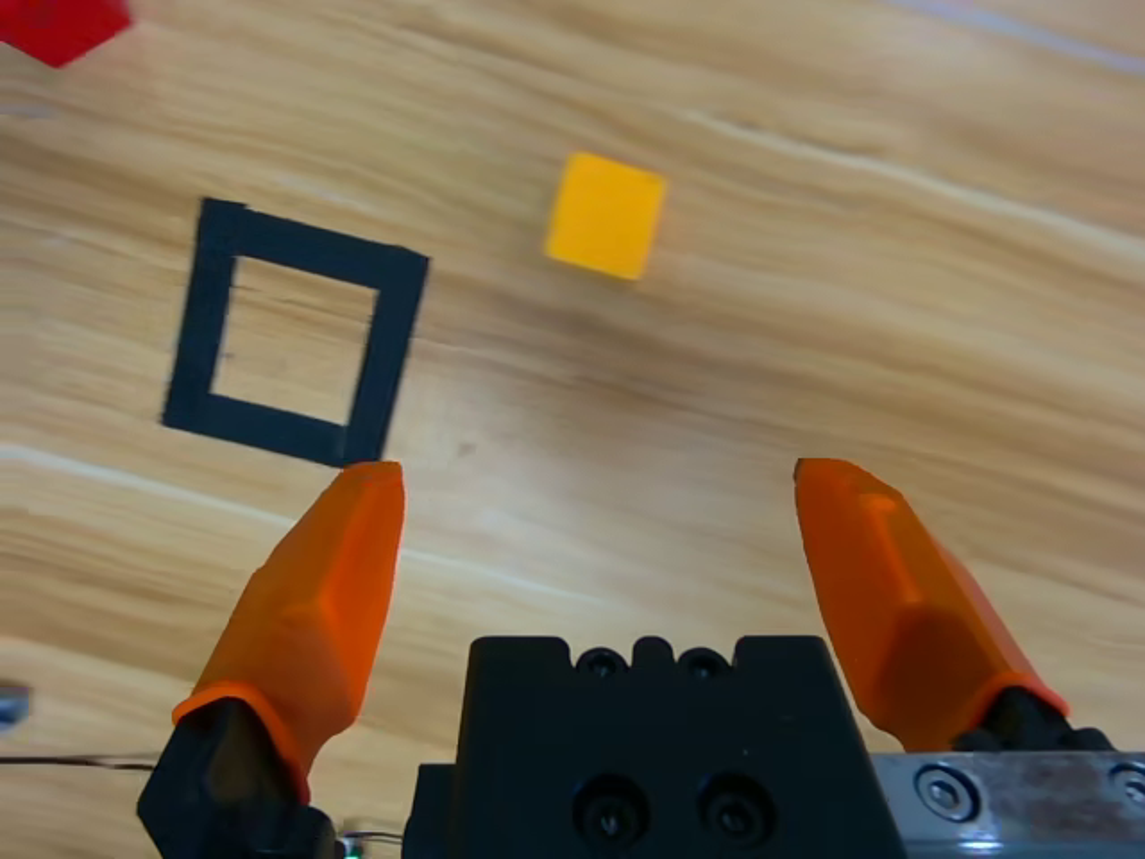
Q: Rotate the picture so its right edge becomes the top. Is the red cube at (54,31) now below or above the black tape square?
A: below
Q: If the arm carries something sideways from the black tape square to the red cube at (54,31), which direction does it move across the picture, right or left?
A: left
